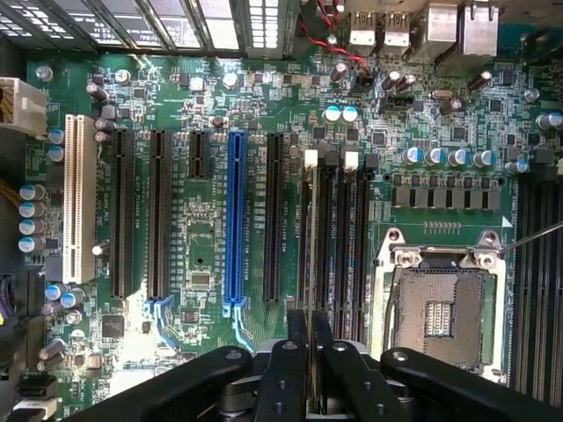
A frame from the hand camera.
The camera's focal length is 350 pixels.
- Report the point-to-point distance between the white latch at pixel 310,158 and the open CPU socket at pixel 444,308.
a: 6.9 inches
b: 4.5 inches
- b
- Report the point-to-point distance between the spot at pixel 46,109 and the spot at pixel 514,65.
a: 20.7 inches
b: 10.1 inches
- b
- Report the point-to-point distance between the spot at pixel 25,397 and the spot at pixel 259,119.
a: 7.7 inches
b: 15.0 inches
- a
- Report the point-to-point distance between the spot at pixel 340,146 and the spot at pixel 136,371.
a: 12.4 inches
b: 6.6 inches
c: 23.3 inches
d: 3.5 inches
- b
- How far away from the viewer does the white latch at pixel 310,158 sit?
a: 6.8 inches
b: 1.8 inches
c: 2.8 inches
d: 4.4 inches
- a
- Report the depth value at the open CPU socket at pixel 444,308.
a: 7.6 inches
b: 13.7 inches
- a
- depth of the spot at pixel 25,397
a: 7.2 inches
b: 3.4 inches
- a
